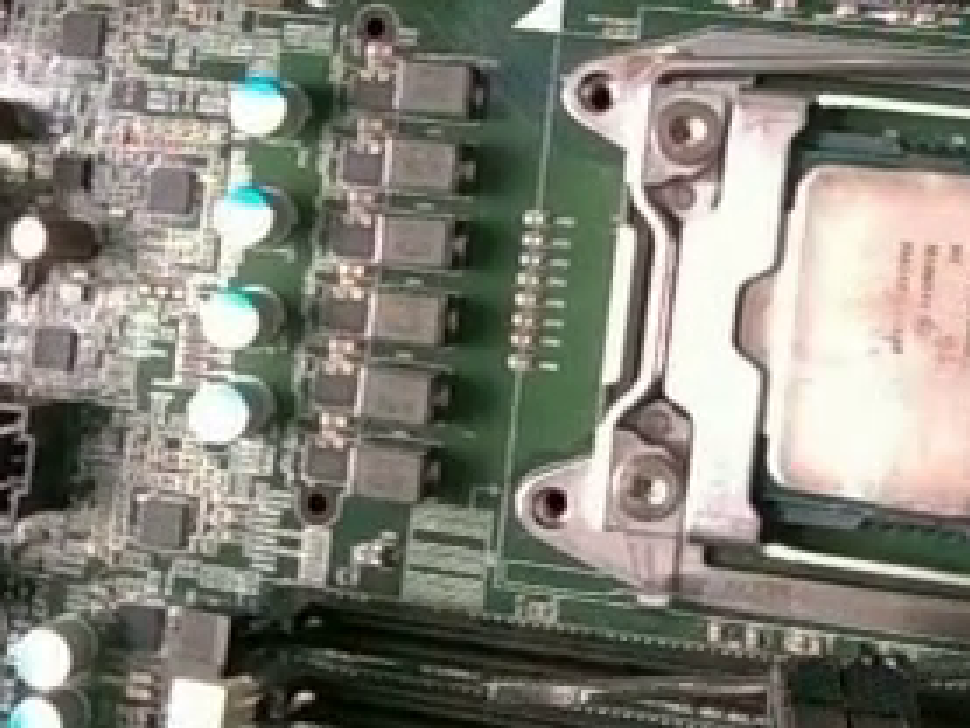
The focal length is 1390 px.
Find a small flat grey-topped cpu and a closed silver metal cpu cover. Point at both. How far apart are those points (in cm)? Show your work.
Small flat grey-topped cpu: pixel (943, 337), depth ≈ 17.2 cm
Closed silver metal cpu cover: pixel (656, 316), depth ≈ 17.9 cm
Offset across the image ≈ 3.5 cm
Depth offset = 17.9 - 17.2 = 0.7 cm
Total distance = √(offset across the image² + depth offset²) = √(3.5² + 0.7²) = 3.6 cm
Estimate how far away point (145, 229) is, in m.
0.19
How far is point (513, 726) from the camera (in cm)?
18.1
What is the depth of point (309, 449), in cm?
18.9
